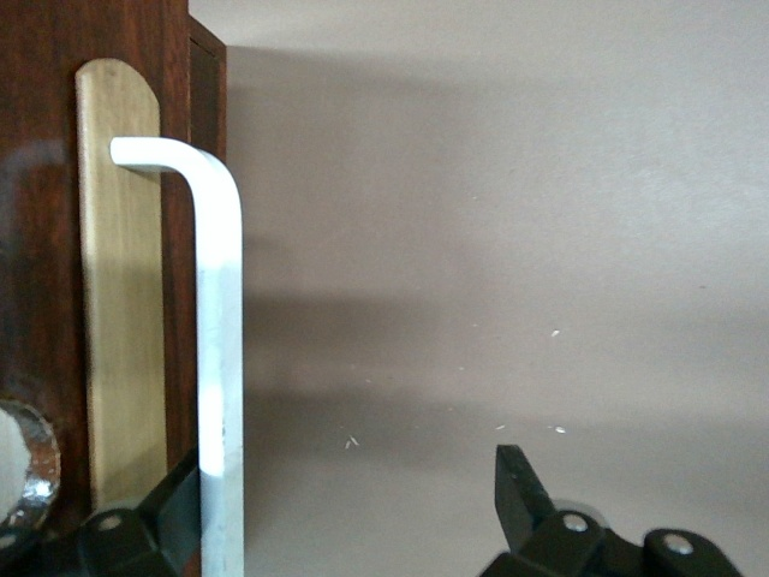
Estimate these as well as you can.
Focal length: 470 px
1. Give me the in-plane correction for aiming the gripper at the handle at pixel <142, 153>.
Left by 0.056 metres, up by 0.103 metres
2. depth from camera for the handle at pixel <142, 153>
~0.124 metres
